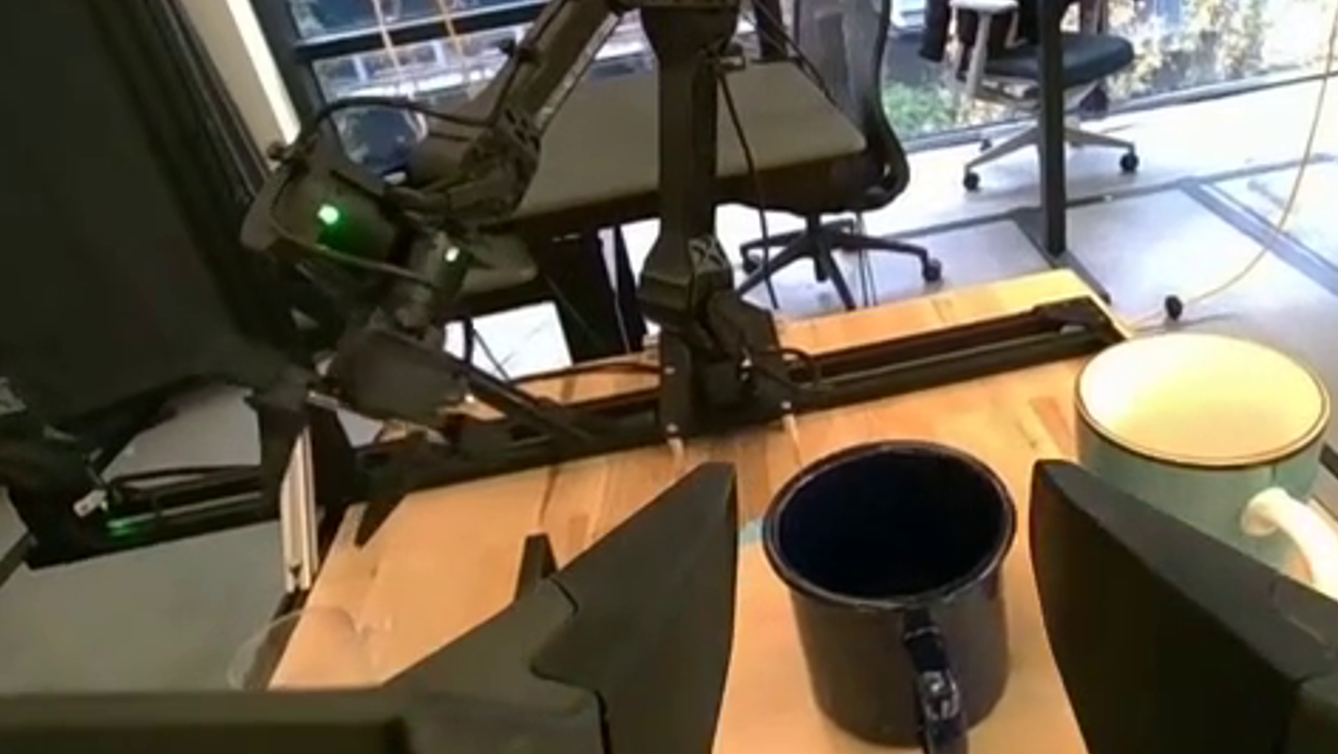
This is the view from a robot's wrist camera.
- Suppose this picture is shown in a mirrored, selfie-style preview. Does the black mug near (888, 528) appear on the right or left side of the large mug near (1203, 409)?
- right
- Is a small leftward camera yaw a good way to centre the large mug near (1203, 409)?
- no
